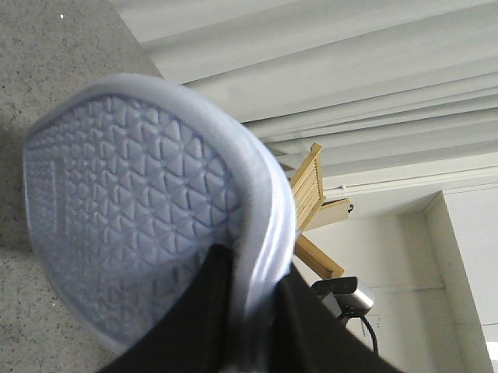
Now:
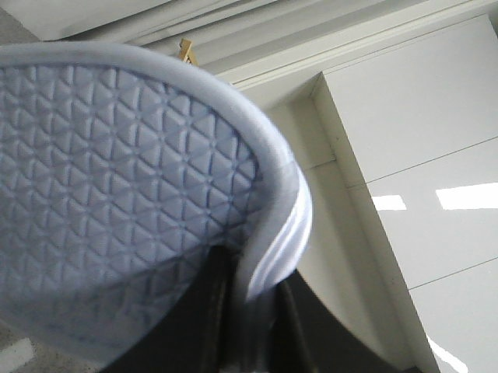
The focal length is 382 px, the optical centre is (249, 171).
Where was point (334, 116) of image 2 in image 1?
[450, 240]
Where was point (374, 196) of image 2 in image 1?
[489, 342]
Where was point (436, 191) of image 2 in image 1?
out of view
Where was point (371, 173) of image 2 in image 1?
[489, 314]
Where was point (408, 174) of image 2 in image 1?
out of view
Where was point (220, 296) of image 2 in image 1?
on the gripper
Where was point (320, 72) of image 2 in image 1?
[440, 191]
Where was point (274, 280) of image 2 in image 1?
moved
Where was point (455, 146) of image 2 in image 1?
out of view
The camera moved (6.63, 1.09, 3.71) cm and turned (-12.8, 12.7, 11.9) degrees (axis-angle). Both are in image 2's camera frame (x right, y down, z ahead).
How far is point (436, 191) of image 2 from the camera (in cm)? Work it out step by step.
Same point in image 1: out of view, so can't triangulate
Depth by eye ≈ 119.0 cm
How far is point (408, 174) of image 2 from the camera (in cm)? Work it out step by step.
Same point in image 1: out of view, so can't triangulate
Depth by eye ≈ 121.1 cm
